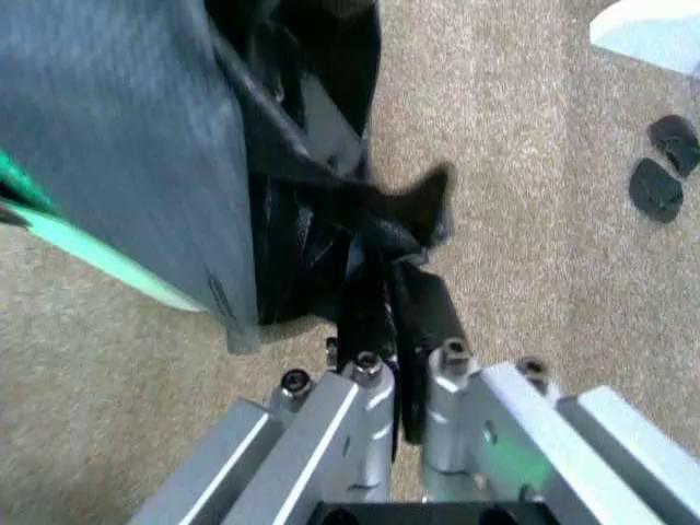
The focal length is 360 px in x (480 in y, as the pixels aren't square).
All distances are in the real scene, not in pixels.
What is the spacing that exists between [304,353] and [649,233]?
1.312ft

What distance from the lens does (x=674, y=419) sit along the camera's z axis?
1.158 feet

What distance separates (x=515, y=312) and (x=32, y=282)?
17.92 inches

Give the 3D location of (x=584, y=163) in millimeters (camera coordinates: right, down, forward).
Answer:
(278, -88, 409)

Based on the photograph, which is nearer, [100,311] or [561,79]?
[100,311]

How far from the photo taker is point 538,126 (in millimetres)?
412

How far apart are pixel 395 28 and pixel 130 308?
0.361 meters

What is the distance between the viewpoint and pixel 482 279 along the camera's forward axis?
14.32 inches

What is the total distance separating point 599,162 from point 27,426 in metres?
0.604

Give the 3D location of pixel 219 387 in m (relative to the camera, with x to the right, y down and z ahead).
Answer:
(-0.112, 0.082, 0.313)

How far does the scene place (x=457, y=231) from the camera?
37.2 cm

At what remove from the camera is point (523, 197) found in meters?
0.390

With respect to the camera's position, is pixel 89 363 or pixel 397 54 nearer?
pixel 89 363

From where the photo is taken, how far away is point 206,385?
12.29 inches

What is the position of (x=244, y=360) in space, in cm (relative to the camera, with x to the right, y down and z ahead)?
(-9.2, 6.5, 32.2)

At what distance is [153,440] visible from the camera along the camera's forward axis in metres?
0.299

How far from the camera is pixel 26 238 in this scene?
31.9cm

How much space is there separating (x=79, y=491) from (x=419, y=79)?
0.440m

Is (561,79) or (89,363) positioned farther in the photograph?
(561,79)

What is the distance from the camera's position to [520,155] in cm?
40.1

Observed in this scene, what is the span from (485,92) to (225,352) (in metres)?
0.356
